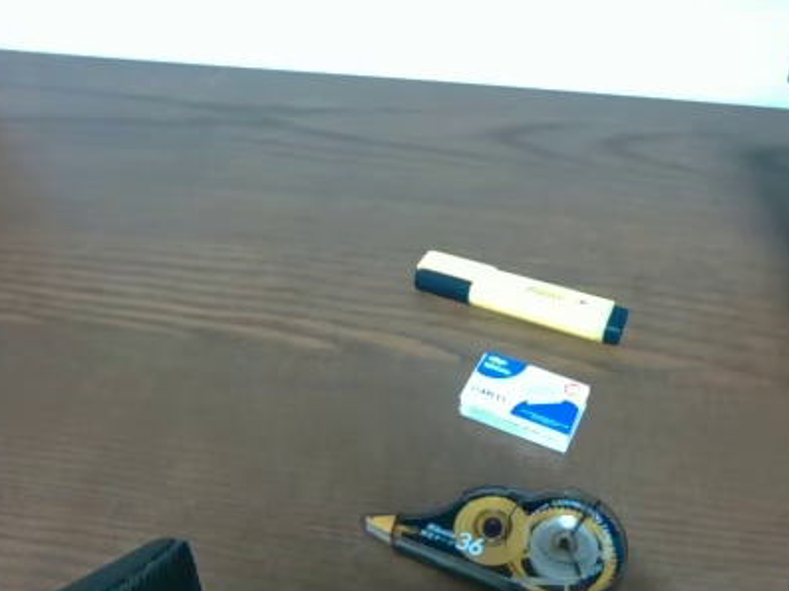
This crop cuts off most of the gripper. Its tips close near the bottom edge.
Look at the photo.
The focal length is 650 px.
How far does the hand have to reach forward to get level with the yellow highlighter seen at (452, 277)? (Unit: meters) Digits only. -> 0.261
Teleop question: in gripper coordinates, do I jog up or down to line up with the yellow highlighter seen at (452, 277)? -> down
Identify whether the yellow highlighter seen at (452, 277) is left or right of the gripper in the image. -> left
